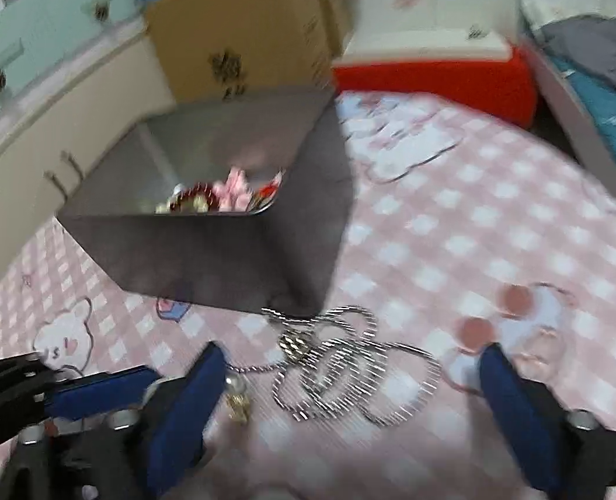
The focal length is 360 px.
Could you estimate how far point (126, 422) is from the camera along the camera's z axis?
0.07m

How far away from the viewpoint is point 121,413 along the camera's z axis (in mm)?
74

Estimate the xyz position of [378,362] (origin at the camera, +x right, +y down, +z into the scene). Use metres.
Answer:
(0.028, 0.046, 0.141)

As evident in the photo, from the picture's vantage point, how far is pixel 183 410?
0.279 feet

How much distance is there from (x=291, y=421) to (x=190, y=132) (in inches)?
6.98

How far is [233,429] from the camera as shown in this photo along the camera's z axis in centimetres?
13.7

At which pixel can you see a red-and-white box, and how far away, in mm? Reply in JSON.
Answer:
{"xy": [439, 69], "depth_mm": 1112}

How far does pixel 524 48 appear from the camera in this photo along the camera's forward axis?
43.74 inches

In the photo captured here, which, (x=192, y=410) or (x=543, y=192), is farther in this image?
(x=543, y=192)

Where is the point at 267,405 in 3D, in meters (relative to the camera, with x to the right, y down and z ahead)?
(-0.018, 0.065, 0.142)

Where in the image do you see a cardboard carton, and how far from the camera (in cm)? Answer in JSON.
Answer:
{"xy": [247, 29], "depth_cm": 83.8}

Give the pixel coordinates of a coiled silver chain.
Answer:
[346,373]

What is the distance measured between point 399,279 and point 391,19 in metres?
1.56

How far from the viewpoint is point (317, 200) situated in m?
0.15

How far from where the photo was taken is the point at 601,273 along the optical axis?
133 millimetres

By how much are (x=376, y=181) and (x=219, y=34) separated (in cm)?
90.6

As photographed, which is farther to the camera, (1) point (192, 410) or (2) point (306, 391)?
(2) point (306, 391)

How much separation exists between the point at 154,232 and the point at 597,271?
204 mm

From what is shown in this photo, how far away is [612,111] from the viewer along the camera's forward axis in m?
0.63

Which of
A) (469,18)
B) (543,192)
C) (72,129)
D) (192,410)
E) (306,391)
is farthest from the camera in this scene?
(469,18)
